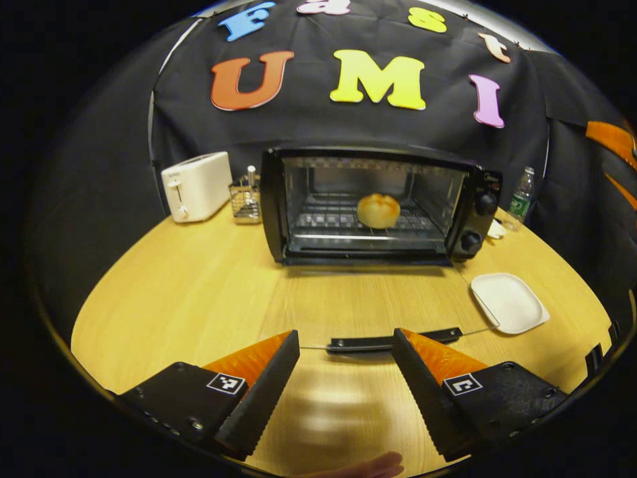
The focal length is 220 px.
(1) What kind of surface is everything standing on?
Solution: Everything is standing on a light wood-coloured table.
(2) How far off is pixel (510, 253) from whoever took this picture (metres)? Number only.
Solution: 0.306
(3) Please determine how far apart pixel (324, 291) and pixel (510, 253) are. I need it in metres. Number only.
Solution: 0.393
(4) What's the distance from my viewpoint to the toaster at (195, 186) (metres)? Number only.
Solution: 0.400
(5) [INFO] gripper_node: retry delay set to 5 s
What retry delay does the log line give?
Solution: 5 s
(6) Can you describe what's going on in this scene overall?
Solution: A black toaster oven stands open on a table with a round golden item inside, and a white toaster and a white dish are nearby. Colourful letters hang on a dark cloth behind it. Two gripper fingers with orange parts reach in from the bottom, and part of a hand shows at the lower edge.
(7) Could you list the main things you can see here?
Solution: Toaster oven, bun-like item, white toaster, white dish, bottle, colourful letters
